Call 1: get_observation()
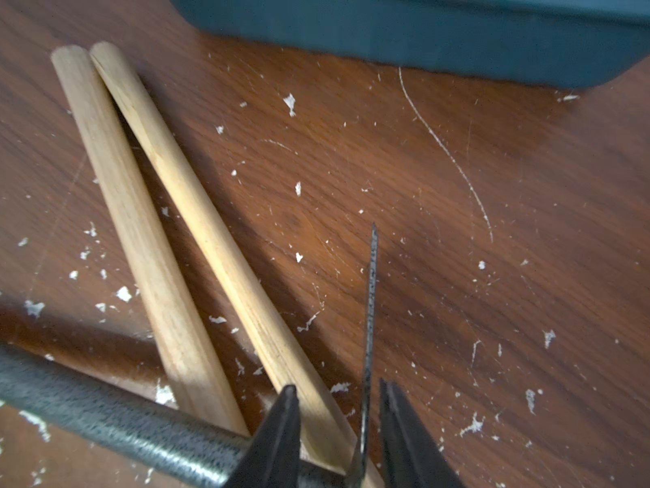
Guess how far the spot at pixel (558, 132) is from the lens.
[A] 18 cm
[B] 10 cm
A

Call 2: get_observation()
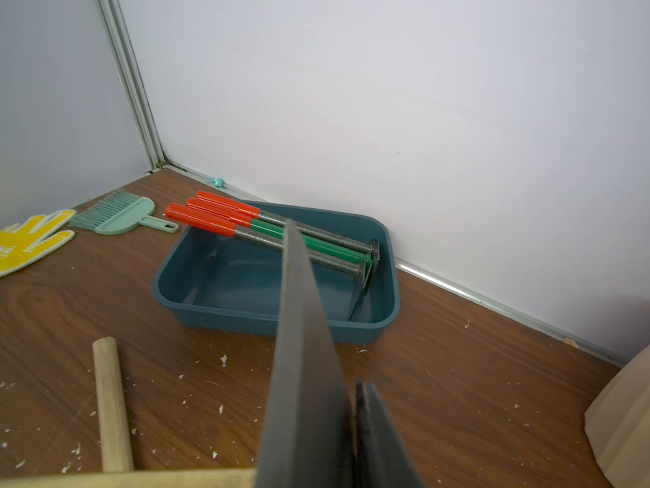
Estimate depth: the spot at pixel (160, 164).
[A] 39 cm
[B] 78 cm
B

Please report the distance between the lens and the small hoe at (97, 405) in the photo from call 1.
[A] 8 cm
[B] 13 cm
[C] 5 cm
B

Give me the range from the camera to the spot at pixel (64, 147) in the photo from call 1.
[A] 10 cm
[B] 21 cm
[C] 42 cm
B

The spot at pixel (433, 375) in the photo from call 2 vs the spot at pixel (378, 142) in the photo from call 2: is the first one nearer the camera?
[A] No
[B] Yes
B

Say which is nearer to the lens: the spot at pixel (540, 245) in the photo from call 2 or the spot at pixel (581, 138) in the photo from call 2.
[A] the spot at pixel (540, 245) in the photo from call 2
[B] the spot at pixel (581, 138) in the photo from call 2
B

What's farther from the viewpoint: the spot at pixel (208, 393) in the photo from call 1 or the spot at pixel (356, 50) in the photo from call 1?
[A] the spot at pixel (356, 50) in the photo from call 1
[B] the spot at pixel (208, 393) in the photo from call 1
A

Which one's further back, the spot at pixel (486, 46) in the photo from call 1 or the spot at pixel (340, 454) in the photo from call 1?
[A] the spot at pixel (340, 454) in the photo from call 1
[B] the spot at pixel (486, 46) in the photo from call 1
B

